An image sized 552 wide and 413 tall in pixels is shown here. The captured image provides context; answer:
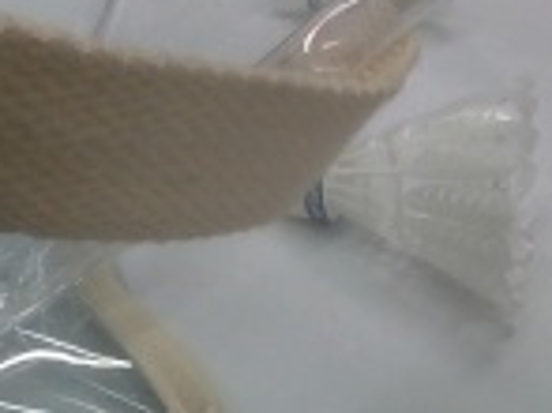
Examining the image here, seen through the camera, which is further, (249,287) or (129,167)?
(249,287)

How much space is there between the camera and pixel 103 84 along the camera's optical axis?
6.7 centimetres

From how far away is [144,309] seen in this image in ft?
0.653

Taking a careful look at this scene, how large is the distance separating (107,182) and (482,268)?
16.4cm

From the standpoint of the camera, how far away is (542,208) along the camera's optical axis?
0.883 ft

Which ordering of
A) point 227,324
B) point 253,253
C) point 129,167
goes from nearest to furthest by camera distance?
1. point 129,167
2. point 227,324
3. point 253,253

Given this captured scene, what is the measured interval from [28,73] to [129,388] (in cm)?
13.0

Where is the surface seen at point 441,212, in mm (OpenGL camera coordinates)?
(43, -1, -210)

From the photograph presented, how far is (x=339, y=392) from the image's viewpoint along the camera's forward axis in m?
0.196

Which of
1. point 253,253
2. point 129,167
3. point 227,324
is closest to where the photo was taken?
point 129,167

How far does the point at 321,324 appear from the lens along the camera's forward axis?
8.40 inches

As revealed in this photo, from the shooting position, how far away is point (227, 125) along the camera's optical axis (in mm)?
75

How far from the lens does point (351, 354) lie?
0.677ft

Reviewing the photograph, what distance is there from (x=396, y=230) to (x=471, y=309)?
1.16 inches

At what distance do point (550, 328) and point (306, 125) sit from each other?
0.163 metres

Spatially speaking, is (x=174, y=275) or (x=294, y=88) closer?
(x=294, y=88)

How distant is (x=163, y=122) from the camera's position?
0.235ft

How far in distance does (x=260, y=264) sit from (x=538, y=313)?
78mm

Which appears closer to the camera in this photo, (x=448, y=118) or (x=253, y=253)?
(x=448, y=118)

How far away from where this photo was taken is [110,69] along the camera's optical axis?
0.066m

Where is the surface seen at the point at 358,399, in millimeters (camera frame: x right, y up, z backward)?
(19, -45, -195)

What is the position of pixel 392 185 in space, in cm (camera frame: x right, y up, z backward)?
(3.1, 0.6, -22.0)
